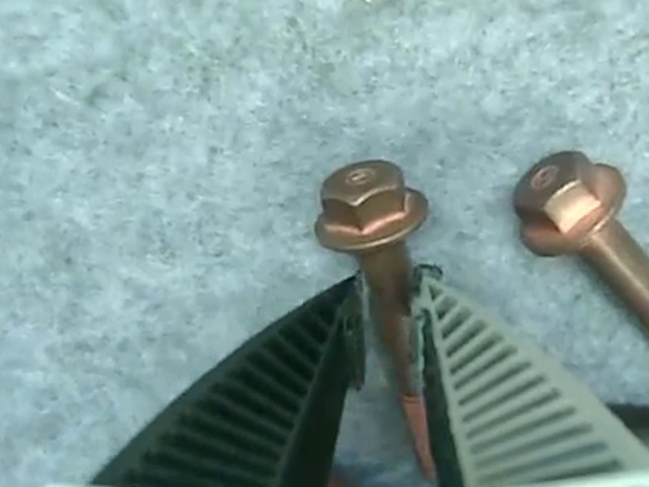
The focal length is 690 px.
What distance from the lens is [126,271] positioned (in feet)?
0.478

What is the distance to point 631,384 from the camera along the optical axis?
0.142m

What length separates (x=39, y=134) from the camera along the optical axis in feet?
0.445

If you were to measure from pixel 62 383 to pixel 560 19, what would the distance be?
0.416 ft

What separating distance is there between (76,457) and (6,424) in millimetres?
17

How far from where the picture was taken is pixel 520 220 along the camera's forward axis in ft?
0.429

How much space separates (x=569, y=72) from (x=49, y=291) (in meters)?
0.112

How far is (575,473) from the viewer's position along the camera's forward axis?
3.12 inches

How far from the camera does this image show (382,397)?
0.495ft

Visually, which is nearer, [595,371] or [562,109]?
[562,109]

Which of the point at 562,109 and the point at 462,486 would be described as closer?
the point at 462,486

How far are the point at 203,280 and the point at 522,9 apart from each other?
8.1 cm

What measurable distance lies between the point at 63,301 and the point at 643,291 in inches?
4.52

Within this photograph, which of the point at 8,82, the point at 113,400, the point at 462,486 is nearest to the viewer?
the point at 462,486

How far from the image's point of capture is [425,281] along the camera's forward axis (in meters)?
0.120

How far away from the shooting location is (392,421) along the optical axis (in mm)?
153

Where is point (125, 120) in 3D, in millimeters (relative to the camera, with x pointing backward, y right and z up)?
(-132, -37, 23)

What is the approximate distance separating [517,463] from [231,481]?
0.114ft

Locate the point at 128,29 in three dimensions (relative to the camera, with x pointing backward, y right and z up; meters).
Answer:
(-0.125, -0.035, 0.038)

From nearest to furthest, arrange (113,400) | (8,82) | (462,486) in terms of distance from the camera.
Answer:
(462,486), (8,82), (113,400)

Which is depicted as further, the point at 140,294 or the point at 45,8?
the point at 140,294

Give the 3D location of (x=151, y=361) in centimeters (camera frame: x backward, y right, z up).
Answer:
(-15.4, -3.6, -2.5)

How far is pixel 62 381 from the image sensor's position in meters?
0.159
